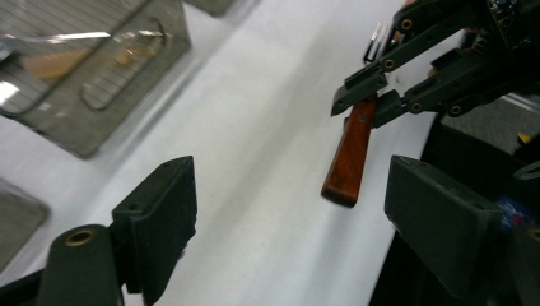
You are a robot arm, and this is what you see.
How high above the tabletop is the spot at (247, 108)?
Its height is 0.000 m.
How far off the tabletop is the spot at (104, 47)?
It's 0.074 m up.
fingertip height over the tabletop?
The drop is 0.116 m.
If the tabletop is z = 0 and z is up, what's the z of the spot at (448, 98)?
Its height is 0.090 m.
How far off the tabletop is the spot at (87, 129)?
Its height is 0.029 m.
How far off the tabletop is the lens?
The camera is at 0.224 m.
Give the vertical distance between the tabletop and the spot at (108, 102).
Its height is 0.033 m.
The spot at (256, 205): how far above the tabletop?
It's 0.000 m up.
